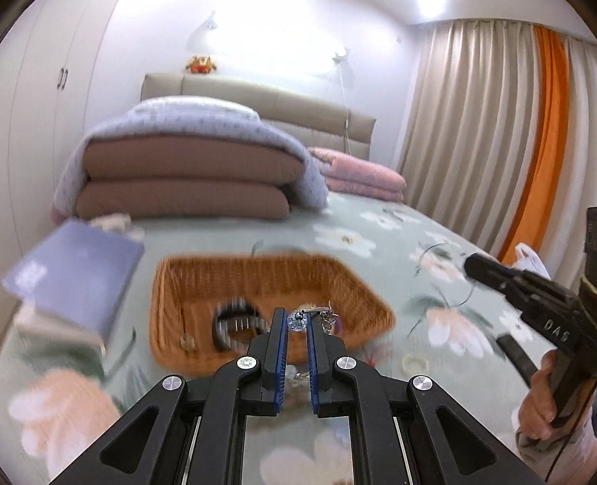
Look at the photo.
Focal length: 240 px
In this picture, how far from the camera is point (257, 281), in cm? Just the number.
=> 36.7
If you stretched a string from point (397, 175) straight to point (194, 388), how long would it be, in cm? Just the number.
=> 170.3
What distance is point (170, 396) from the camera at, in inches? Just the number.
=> 2.2
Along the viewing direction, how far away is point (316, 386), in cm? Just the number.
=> 7.1
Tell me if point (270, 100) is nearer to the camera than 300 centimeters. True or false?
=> True.
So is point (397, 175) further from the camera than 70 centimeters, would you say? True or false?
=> True.
